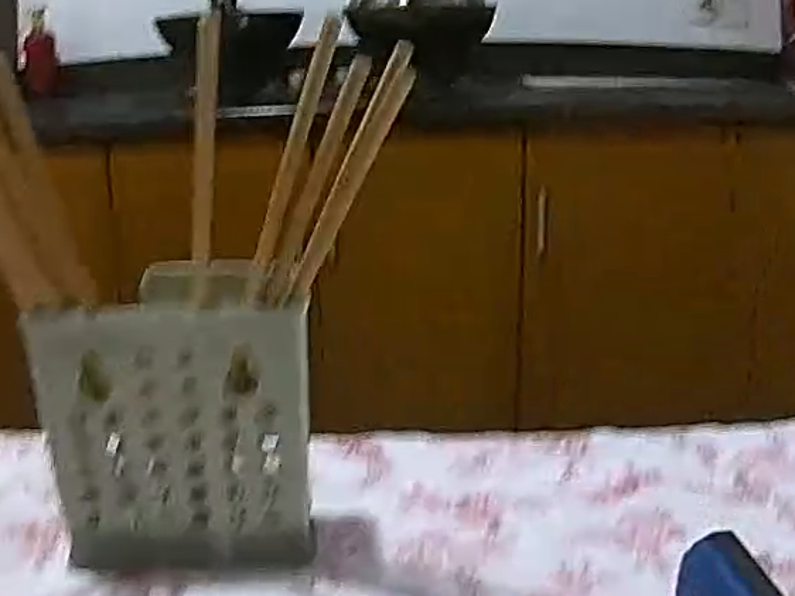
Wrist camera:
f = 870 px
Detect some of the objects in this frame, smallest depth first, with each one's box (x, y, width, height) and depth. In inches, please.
- wooden chopstick: [282, 42, 134, 258]; 13.1 in
- wooden cabinet: [521, 127, 233, 302]; 61.3 in
- wooden cabinet: [311, 130, 214, 302]; 62.6 in

